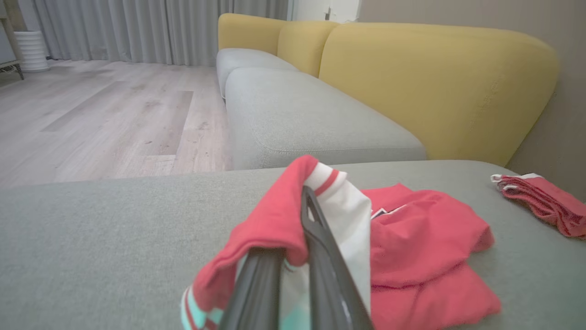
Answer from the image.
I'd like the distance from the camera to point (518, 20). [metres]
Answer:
~0.7 m
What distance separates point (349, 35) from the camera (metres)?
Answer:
~1.2 m
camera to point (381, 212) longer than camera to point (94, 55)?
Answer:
No
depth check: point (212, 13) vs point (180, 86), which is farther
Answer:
Point (212, 13)
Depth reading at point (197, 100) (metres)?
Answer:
~1.8 m
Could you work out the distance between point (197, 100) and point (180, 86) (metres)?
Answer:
~0.5 m
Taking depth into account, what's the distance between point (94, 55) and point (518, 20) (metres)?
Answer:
~4.0 m
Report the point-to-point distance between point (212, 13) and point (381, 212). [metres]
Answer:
~3.6 m
